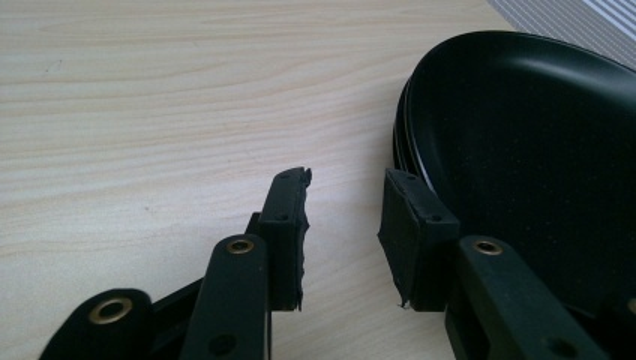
(1) From where this photo was taken, how far away is point (x=38, y=227), in centimetres? Roughly is fine.
Solution: 14 cm
(2) Give me the range from the camera to point (x=276, y=149). (in centimetres) Roughly is fine.
Solution: 19 cm
(3) Which is farther out, point (x=41, y=90) or point (x=614, y=89)?
Solution: point (x=614, y=89)
